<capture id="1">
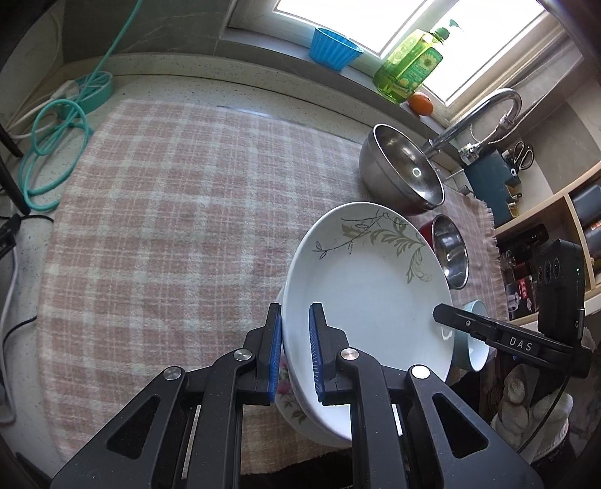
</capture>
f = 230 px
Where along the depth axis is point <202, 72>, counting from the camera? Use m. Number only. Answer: 0.311
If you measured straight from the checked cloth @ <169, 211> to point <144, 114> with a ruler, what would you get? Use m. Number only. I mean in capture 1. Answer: 0.162
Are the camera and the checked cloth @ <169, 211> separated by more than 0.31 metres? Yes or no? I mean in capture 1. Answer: no
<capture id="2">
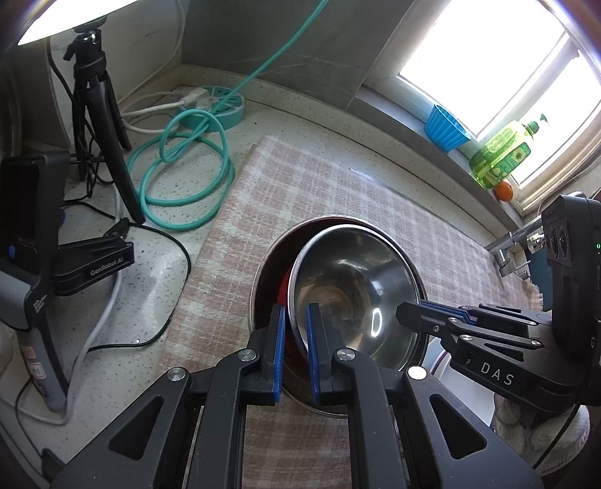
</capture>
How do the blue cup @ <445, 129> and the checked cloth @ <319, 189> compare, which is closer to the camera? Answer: checked cloth
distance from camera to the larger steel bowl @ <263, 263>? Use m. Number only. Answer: 0.135
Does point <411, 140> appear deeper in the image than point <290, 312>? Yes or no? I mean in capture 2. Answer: yes
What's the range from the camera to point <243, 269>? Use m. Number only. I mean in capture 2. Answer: 0.206
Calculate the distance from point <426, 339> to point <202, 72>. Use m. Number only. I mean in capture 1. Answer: 0.526
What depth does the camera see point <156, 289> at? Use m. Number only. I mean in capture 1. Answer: 0.164
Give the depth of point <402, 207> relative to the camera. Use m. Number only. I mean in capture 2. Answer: 0.332
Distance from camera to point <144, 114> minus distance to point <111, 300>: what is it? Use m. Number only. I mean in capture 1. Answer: 0.069
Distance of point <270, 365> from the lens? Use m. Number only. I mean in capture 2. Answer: 0.075
